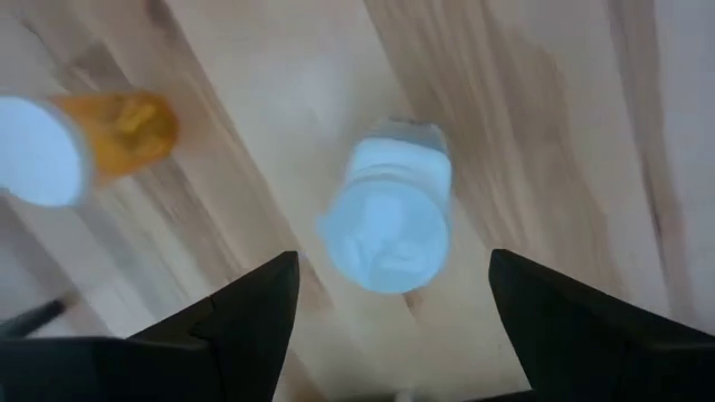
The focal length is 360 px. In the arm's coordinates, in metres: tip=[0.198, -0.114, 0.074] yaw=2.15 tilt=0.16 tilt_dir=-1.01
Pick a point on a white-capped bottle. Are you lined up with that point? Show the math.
White-capped bottle: pixel (384, 218)
Where the gripper would land: (394, 267)
Offset right in the picture: about -0.003 m
Offset up in the picture: about 0.017 m
Picture right, in the arm's axes = (cos(yaw), sin(yaw)) = (cos(2.15), sin(2.15)) = (-0.547, 0.837)
Picture up, in the arm's axes = (-sin(yaw), cos(yaw)) = (-0.837, -0.547)
Move = offset right * picture right + offset up * picture up = -0.003 * (-0.547, 0.837) + 0.017 * (-0.837, -0.547) = (-0.013, -0.012) m
Target = tip + move = (0.198, -0.114) + (-0.013, -0.012) = (0.185, -0.126) m
Length of the move = sqrt((-0.013)^2 + (-0.012)^2) = 0.018 m
Lined up (within 0.02 m)? 0.018 < 0.02, so yes
